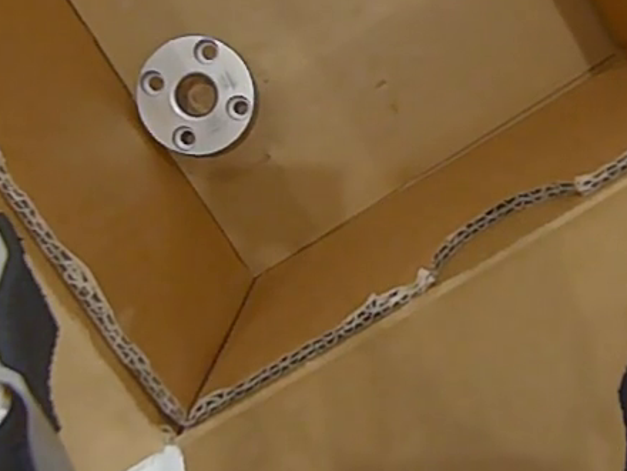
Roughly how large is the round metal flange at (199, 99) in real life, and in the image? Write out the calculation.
Physical size: about 5.6 cm
Edge pixels: (153, 53), (239, 138)
Apparent size = sqrt((239 - 153)^2 + (138 - 53)^2) = 121 px
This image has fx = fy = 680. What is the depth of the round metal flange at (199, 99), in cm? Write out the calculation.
Depth = focal length * physical size / apparent size = 680 * 5.6 / 121 = 31.5 cm
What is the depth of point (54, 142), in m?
0.238
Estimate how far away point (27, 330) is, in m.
0.098
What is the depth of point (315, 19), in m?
0.338
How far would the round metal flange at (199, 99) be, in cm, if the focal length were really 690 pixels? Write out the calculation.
Depth = focal length * physical size / apparent size = 690 * 5.6 / 121 = 31.9 cm
